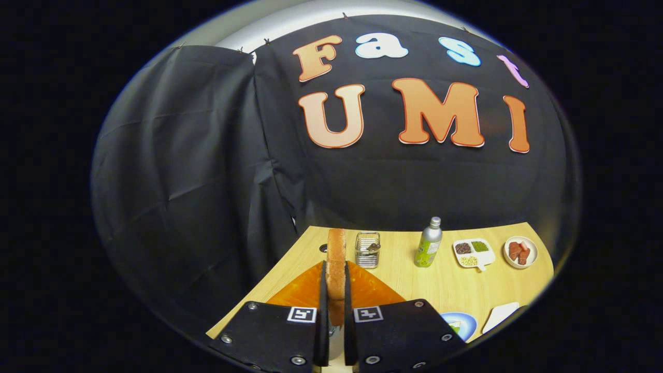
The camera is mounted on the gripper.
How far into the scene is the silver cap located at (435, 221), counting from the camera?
0.387 metres

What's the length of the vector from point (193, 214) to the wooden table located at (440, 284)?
0.890 metres

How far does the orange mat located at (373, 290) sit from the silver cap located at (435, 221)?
0.379 metres

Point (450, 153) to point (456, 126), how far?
0.128 metres

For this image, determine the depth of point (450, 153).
0.536 metres

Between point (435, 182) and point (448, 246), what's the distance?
0.301 metres

